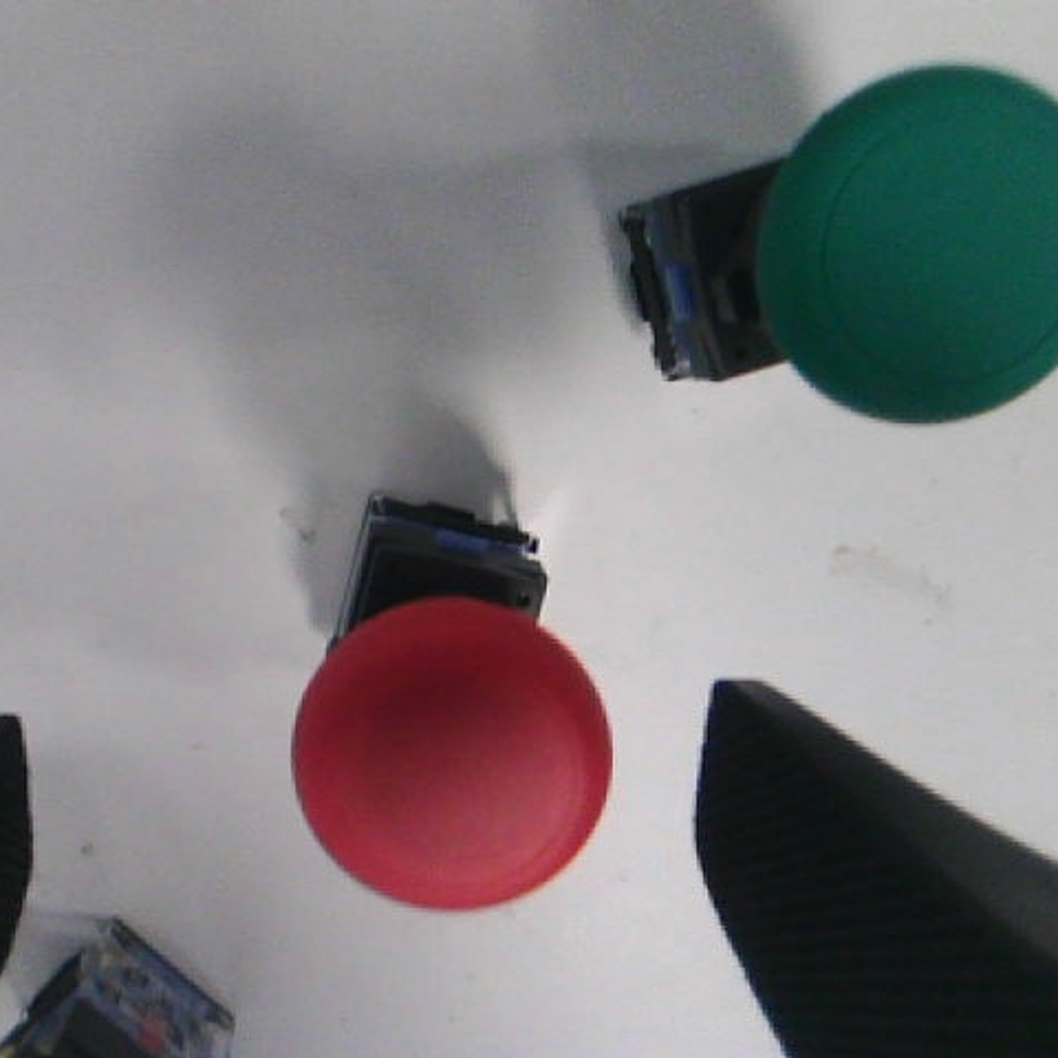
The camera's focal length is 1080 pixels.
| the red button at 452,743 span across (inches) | 1.5 |
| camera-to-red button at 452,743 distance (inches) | 5.3 |
